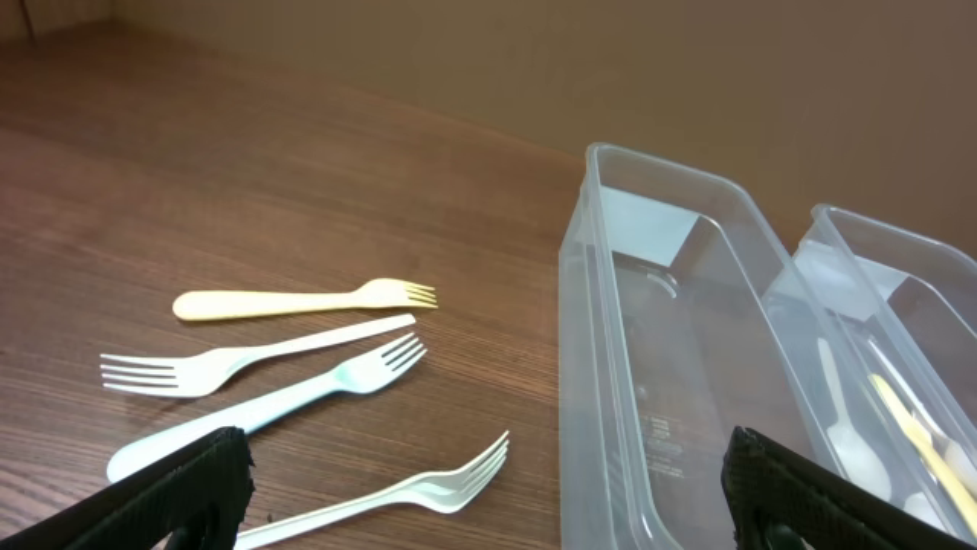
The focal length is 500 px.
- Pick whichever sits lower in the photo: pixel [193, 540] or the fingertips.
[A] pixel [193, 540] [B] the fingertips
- [A]
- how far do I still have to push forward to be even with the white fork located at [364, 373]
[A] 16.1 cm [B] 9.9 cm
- [A]
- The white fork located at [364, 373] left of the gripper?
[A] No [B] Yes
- [B]
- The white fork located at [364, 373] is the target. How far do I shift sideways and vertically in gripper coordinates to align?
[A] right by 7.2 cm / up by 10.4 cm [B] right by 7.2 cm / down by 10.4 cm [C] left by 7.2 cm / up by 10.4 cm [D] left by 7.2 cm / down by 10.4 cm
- [D]
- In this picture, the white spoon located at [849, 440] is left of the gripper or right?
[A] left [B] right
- [B]
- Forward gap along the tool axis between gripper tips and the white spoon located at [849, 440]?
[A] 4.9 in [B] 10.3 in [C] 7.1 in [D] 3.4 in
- [A]
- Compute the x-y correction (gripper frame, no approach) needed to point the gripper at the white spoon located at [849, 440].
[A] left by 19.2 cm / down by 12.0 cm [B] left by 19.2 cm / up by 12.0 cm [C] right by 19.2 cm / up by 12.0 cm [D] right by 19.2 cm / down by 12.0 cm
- [D]
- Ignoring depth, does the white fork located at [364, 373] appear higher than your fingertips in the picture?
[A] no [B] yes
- [B]
